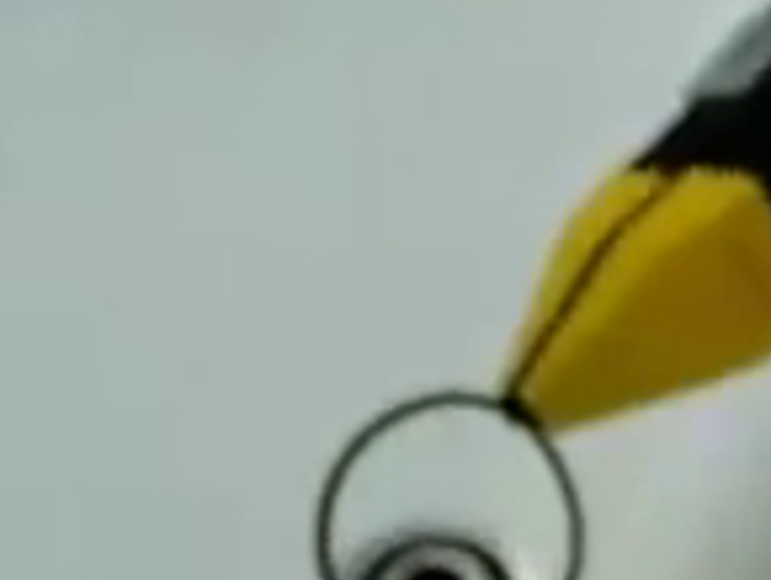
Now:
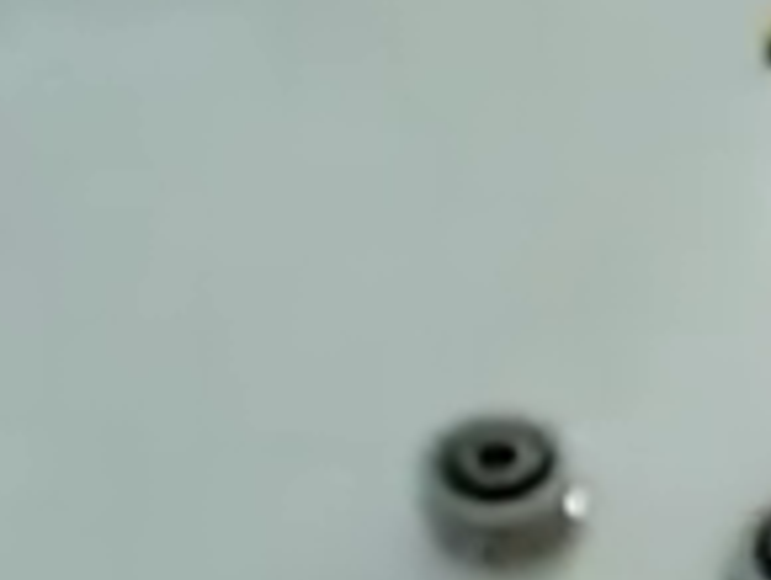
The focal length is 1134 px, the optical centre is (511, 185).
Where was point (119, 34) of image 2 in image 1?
out of view
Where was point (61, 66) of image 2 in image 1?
out of view
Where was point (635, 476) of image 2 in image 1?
out of view
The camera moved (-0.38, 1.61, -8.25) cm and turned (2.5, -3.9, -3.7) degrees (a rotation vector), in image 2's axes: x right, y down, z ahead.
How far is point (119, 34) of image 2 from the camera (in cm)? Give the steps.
Same point in image 1: out of view, so can't triangulate
Estimated depth ~ 61.5 cm
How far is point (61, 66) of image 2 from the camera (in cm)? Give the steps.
Same point in image 1: out of view, so can't triangulate
Estimated depth ~ 58.5 cm
